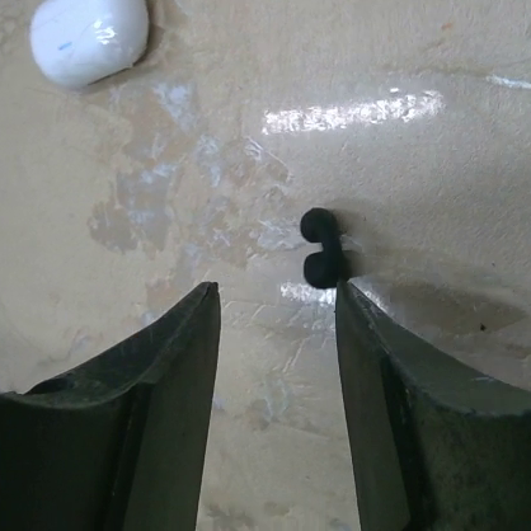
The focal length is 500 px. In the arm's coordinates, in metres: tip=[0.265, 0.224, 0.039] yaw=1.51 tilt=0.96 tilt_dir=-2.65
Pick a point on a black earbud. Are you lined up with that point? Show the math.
Black earbud: at (325, 267)
Spot straight below the gripper: (323, 280)
Gap right in the image ~ 0.001 m
Gap up in the image ~ 0.005 m
Image right, in the arm's axes = (cos(yaw), sin(yaw)) = (cos(1.51), sin(1.51)) = (0.061, 0.998)
Image up, in the arm's axes = (-sin(yaw), cos(yaw)) = (-0.998, 0.061)
Move = gap right * image right + gap up * image up = 0.001 * (0.061, 0.998) + 0.005 * (-0.998, 0.061) = (-0.005, 0.001) m
Target = tip + move = (0.265, 0.224) + (-0.005, 0.001) = (0.260, 0.225) m
Distance to move = sqrt((-0.005)**2 + 0.001**2) = 0.005 m
Lined up (within 0.02 m)? 0.005 < 0.02, so yes
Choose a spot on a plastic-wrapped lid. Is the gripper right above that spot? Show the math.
Plastic-wrapped lid: at (88, 28)
Spot straight below the gripper: (323, 280)
Gap right in the image ~ -0.097 m
Gap up in the image ~ 0.094 m
Image right, in the arm's axes = (cos(yaw), sin(yaw)) = (cos(1.51), sin(1.51)) = (0.061, 0.998)
Image up, in the arm's axes = (-sin(yaw), cos(yaw)) = (-0.998, 0.061)
Move = gap right * image right + gap up * image up = -0.097 * (0.061, 0.998) + 0.094 * (-0.998, 0.061) = (-0.100, -0.091) m
Target = tip + move = (0.265, 0.224) + (-0.100, -0.091) = (0.165, 0.133) m
Distance to move = sqrt((-0.100)**2 + (-0.091)**2) = 0.135 m
Lined up (within 0.02 m)? 0.135 >= 0.02, so no
